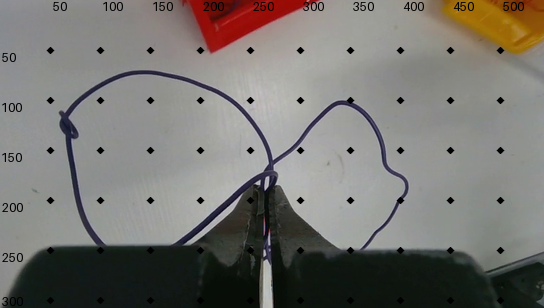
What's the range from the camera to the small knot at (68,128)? About 28.2 cm
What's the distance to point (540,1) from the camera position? About 33.8 cm
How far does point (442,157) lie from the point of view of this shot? About 40.1 cm
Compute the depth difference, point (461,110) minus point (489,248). About -7.4 cm
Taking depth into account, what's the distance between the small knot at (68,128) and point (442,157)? About 42.8 cm
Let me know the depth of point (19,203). About 28.8 cm
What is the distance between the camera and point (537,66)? About 37.3 cm
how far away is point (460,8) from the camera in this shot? About 32.0 cm
